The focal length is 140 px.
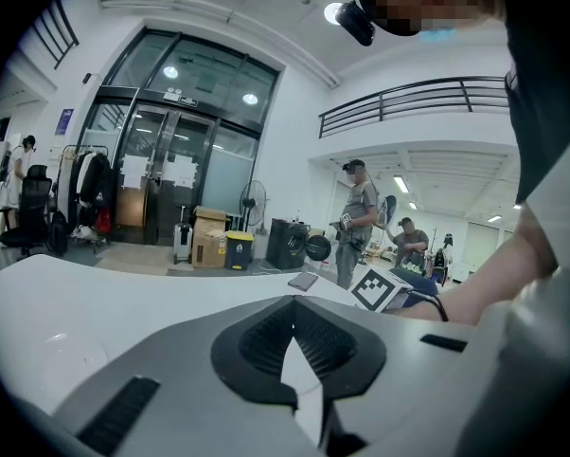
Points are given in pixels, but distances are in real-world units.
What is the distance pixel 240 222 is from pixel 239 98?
9.041 feet

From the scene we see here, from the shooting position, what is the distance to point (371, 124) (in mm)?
1965

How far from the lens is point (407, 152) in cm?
196.1

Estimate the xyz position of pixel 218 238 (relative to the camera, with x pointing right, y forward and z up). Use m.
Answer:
(-0.948, 1.938, -0.143)

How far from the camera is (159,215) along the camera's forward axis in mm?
2076

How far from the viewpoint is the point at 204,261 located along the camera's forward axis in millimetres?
1891

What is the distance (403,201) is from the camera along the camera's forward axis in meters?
4.369

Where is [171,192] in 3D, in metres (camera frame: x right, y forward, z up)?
(-2.001, 2.127, 0.619)

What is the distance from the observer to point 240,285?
44.5 centimetres

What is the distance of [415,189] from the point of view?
3323 mm

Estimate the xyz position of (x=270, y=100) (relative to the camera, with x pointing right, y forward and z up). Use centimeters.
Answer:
(-36.4, 267.8, 298.1)

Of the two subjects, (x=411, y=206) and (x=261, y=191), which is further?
(x=411, y=206)

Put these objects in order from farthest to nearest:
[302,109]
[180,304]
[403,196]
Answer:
[403,196] → [302,109] → [180,304]

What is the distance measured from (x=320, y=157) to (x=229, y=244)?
8.835ft

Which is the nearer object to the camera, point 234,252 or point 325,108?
point 234,252

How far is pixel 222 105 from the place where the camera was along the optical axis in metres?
2.237

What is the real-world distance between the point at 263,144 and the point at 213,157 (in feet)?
3.314

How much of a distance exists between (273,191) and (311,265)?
1.767 metres

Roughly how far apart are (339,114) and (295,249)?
3214 mm

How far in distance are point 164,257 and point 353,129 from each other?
13.113 ft

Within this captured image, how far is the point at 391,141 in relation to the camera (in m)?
1.721

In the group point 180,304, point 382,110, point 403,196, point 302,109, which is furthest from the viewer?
point 403,196
